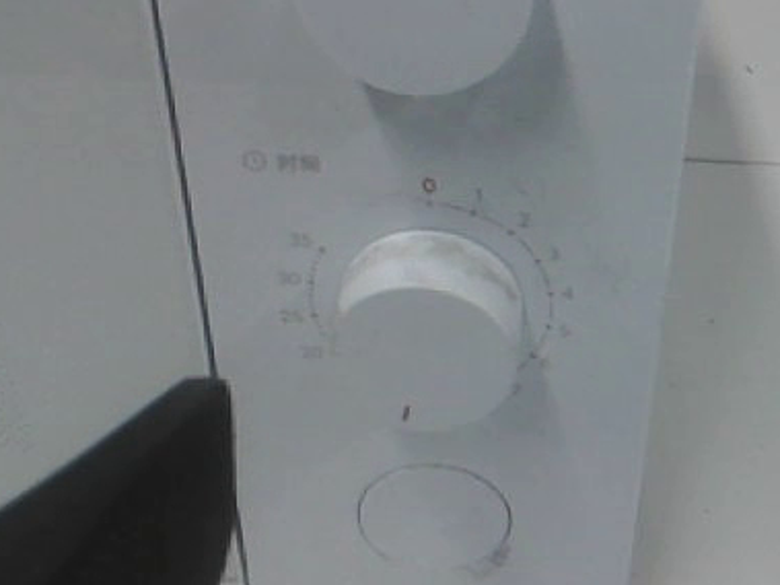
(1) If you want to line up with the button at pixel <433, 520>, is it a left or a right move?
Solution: Left
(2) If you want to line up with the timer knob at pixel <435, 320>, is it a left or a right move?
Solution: Left
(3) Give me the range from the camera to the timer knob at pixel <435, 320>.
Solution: 7 inches
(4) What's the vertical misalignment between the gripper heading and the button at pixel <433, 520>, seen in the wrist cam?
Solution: Down: 3 inches
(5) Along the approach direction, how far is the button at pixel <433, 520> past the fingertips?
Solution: 4 inches
